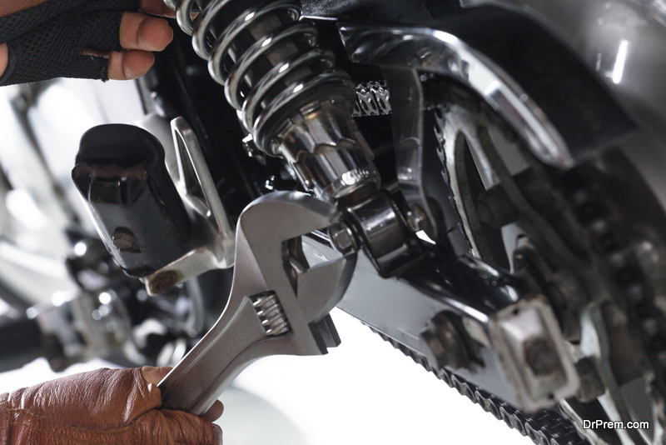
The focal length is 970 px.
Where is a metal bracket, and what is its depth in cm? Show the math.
Location: (203, 213)
Opposite edges: (181, 118), (196, 275)
Apparent size = sqrt((196 - 181)^2 + (275 - 118)^2) = 158 px
Real size ≈ 10.2 cm
Distance from the camera = focal length * real size / apparent size = 970 * 10.2 / 158 = 62.6 cm
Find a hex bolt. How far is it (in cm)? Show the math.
Location: (445, 343)
Opposite edges: (433, 317), (458, 367)
Apparent size = sqrt((458 - 433)^2 + (367 - 317)^2) = 56 px
Real size ≈ 2.6 cm
Distance from the camera = focal length * real size / apparent size = 970 * 2.6 / 56 = 45.0 cm
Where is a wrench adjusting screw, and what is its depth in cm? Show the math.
Location: (270, 313)
Opposite edges: (260, 293), (281, 333)
Apparent size = sqrt((281 - 260)^2 + (333 - 293)^2) = 45 px
Real size ≈ 2.4 cm
Distance from the camera = focal length * real size / apparent size = 970 * 2.4 / 45 = 51.7 cm
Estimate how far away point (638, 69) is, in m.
0.43
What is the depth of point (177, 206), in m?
0.62
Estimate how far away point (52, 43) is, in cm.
57.4
